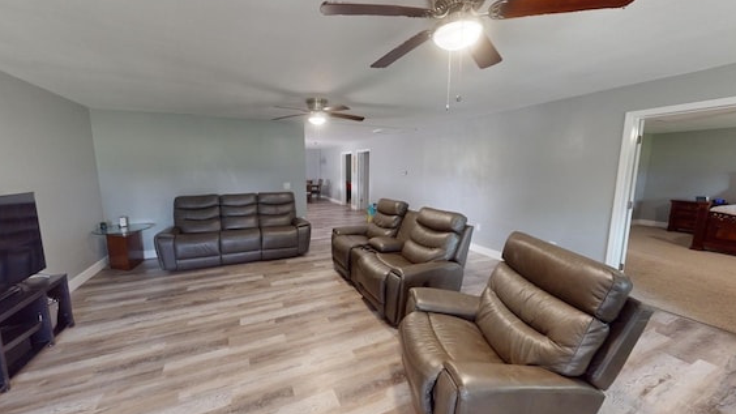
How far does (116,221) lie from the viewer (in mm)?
3941

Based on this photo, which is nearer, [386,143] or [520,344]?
[520,344]

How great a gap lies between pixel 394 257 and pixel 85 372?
8.36ft

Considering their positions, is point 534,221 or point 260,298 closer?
point 260,298

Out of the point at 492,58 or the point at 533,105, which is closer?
the point at 492,58

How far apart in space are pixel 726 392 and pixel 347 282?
2902mm

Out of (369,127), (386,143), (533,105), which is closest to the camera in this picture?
(533,105)

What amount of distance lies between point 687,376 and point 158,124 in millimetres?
6091

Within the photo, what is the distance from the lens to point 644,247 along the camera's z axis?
17.0 feet

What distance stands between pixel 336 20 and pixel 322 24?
0.29 ft

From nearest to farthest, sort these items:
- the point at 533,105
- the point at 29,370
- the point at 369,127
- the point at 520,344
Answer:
1. the point at 520,344
2. the point at 29,370
3. the point at 533,105
4. the point at 369,127

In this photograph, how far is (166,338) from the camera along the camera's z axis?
2210 mm

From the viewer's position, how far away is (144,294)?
2923 mm

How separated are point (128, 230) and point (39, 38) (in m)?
2.63

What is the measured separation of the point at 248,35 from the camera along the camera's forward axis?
1.77m

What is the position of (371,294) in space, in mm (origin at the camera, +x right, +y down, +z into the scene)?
(15, 814, 2663)

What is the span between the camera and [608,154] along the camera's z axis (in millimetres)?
3231

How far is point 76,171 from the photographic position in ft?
10.5

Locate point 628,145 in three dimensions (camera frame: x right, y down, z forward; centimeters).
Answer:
(265, -63, 306)

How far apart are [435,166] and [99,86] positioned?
5020mm

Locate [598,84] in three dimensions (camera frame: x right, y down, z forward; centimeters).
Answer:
(232, -125, 300)

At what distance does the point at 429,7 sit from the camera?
4.62ft

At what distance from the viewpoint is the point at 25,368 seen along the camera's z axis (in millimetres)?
1816
